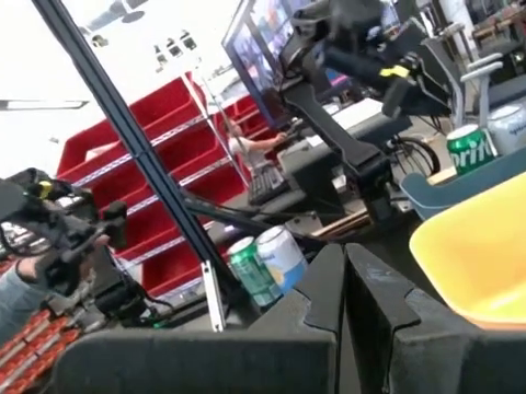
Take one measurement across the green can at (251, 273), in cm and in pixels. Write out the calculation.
Real span ≈ 5.2 cm
Edges: (240, 279), (265, 266)
Span in pixels = √((265 − 240)² + (279 − 266)²) = 28 px
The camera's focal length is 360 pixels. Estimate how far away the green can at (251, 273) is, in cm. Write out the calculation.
Depth = focal length × real span ÷ span in pixels = 360 × 5.2 ÷ 28 = 66.9 cm
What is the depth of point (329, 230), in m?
0.81
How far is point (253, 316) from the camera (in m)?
0.64
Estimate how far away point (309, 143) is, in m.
1.22
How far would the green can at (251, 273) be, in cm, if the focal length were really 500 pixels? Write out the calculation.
Depth = focal length × real span ÷ span in pixels = 500 × 5.2 ÷ 28 = 92.9 cm
